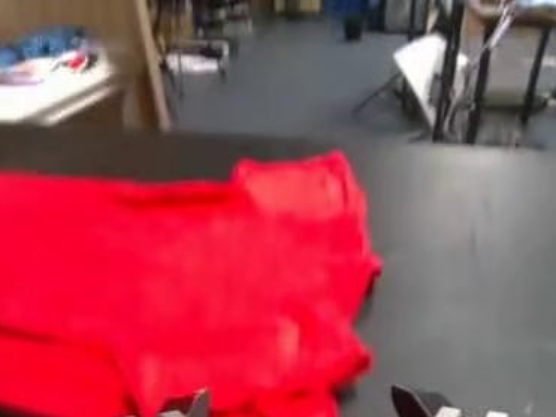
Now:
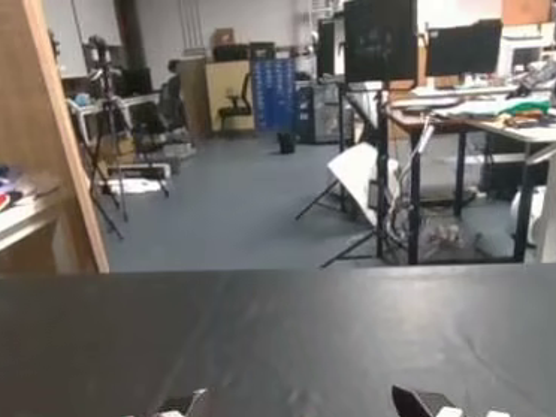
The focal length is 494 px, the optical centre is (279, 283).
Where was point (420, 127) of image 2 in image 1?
[497, 19]
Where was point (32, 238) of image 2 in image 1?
[105, 102]
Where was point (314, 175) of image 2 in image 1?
[377, 65]
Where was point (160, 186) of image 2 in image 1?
[218, 65]
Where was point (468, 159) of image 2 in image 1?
[547, 60]
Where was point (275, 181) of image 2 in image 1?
[336, 70]
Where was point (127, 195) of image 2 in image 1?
[184, 72]
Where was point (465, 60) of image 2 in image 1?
out of view
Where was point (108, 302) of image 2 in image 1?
[185, 151]
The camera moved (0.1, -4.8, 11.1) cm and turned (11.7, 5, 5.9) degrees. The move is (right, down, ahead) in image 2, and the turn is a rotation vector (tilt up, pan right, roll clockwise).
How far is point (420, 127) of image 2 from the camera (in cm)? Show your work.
In image 1: (497, 19)
Lens distortion: small
Corrected for the turn = (497, 19) rotated by (-11.7, -5, -5.9) degrees = (412, 127)
Shift in x = 412 − 420 = -8 px, too small to triangulate
Depth ≈ 200.8 cm
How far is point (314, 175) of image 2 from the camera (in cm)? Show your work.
In image 1: (377, 65)
Lens distortion: small
Corrected for the turn = (377, 65) rotated by (-11.7, -5, -5.9) degrees = (312, 173)
Shift in x = 312 − 314 = -2 px, too small to triangulate
Depth ≈ 463.1 cm
